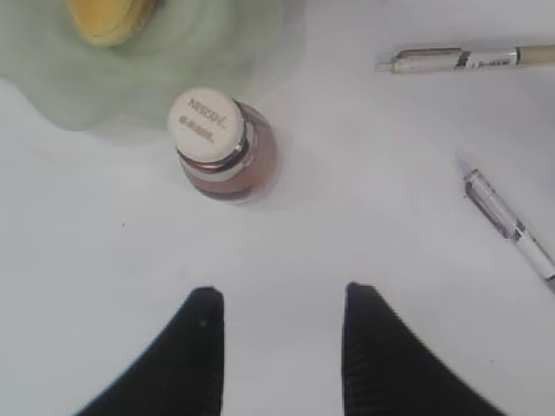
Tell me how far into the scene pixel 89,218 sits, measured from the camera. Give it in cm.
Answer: about 42.4 centimetres
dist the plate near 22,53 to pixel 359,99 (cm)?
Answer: about 22.7 centimetres
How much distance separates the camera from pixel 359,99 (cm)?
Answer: about 42.0 centimetres
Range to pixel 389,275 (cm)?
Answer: about 41.4 centimetres
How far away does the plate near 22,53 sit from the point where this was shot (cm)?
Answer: about 39.4 centimetres
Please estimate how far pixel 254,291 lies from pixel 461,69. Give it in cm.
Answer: about 20.8 centimetres
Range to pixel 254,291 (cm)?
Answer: about 41.7 centimetres
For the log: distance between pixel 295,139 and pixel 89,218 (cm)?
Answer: about 15.3 centimetres
